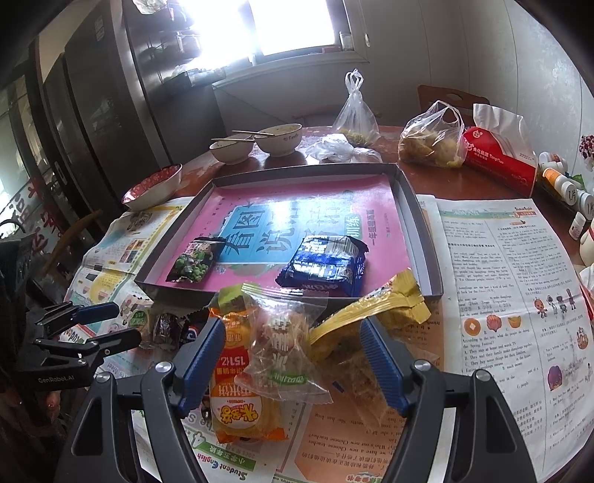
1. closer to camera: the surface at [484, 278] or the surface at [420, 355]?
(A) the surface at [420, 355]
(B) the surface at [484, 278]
(A)
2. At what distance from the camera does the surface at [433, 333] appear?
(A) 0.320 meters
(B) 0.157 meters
(B)
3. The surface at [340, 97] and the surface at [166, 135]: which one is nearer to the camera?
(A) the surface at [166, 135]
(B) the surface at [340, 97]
(A)
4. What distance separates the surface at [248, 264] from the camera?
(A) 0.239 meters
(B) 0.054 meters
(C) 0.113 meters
(A)
